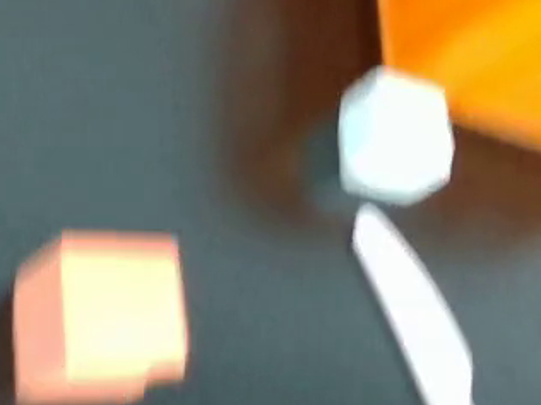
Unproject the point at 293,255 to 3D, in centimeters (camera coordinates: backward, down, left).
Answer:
(-40.4, 2.1, -0.9)

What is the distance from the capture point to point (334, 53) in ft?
1.53

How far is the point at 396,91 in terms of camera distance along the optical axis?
17.40 inches

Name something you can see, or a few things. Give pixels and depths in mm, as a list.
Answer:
- knife (427,351): 418 mm

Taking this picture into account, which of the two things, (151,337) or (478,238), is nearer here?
(151,337)

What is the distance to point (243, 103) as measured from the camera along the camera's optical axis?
42.5 cm

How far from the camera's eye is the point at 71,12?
0.40 m

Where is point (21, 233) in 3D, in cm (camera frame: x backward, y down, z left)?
(-34.4, 1.0, 8.2)

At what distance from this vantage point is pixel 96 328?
0.30 m

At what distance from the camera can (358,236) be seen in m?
0.43

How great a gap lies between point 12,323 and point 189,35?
152 millimetres

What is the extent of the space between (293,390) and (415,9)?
0.19m

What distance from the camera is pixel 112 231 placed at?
364mm

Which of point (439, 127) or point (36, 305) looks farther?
point (439, 127)

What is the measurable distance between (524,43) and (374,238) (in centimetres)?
10.6

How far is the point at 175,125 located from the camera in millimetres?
401
